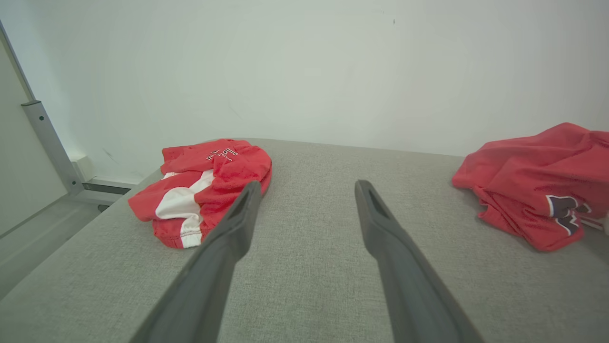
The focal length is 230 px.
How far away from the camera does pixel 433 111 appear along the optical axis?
1.937 ft

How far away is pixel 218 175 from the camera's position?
301 mm

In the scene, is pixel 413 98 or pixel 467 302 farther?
pixel 413 98

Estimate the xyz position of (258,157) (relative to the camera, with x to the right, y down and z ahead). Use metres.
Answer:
(-0.069, -0.036, 0.334)

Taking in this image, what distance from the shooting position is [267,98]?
2.044 ft

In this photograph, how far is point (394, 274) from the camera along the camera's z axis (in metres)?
0.069

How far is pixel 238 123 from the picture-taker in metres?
0.665

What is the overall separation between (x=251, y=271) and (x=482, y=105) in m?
0.676

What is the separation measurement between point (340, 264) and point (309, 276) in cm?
3.4

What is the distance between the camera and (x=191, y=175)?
0.306 meters

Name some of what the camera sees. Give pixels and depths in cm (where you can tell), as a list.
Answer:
- metal frame post (48, 143)
- garment (537, 181): 23.6 cm

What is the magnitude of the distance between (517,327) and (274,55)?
0.643 m

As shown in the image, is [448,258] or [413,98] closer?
[448,258]

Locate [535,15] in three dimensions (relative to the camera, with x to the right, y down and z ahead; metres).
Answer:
(0.512, -0.371, 0.467)

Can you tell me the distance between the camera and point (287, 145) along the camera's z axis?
48.3 centimetres

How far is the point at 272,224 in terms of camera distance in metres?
0.269

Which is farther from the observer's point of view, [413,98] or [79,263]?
[413,98]

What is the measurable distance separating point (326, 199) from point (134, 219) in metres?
0.247
